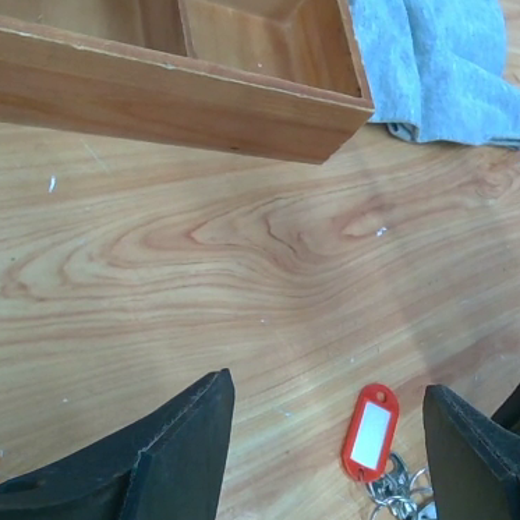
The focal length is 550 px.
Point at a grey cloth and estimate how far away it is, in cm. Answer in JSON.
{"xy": [432, 38], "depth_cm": 33.6}
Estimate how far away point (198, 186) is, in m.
0.25
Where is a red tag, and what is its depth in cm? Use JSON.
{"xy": [370, 435], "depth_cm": 25.4}
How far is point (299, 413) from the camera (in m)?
0.24
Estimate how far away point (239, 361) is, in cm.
23.4
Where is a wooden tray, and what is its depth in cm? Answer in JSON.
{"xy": [273, 66], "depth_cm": 29.1}
